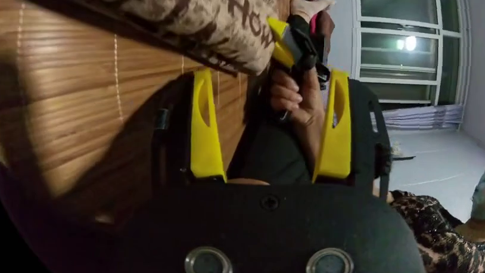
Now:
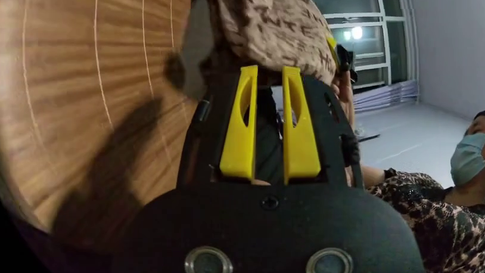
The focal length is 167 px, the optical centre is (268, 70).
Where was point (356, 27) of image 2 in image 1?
[410, 36]
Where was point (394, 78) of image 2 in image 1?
[441, 99]
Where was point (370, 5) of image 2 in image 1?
[428, 15]
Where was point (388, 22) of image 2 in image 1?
[445, 37]
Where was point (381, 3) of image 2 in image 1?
[440, 14]
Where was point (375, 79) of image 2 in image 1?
[421, 96]
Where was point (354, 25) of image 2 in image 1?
[409, 34]
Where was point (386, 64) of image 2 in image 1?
[436, 82]
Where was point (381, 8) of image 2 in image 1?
[439, 19]
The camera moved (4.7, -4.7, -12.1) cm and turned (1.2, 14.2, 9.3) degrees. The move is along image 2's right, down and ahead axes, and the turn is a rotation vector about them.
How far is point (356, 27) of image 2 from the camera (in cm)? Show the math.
Match in image 1: (410, 36)
Lens distortion: too large to triangulate
Depth ≈ 301.6 cm
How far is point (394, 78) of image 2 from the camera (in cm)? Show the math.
Match in image 1: (441, 99)
Lens distortion: too large to triangulate
Depth ≈ 306.7 cm
